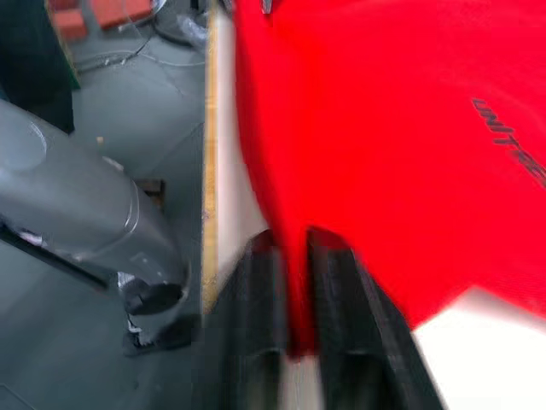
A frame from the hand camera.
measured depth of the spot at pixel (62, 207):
28 centimetres.
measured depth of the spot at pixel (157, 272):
42 centimetres.
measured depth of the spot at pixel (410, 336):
6 centimetres.
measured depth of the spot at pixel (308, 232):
9 centimetres.
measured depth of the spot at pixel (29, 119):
27 centimetres.
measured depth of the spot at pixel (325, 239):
8 centimetres.
